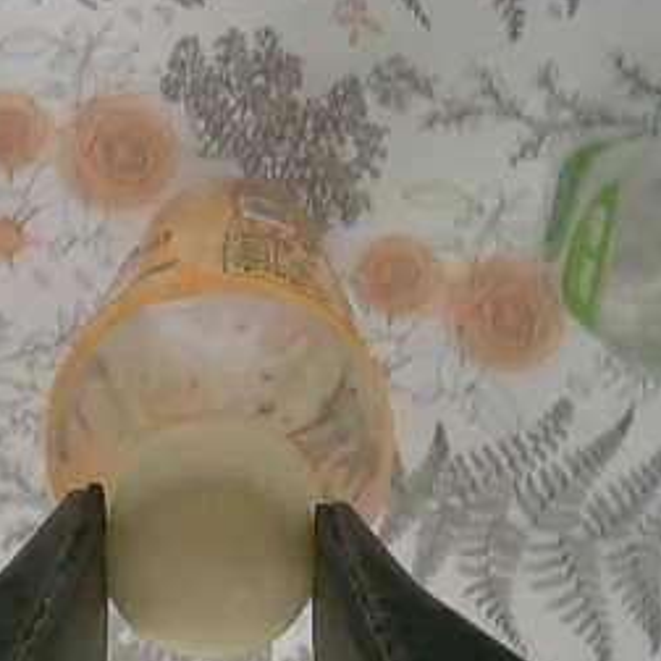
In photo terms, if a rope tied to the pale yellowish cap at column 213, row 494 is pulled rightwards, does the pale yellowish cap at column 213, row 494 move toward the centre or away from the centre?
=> toward the centre
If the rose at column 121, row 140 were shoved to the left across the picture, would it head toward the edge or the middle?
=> the edge
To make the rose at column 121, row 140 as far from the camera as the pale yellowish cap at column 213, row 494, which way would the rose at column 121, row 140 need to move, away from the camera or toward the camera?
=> toward the camera
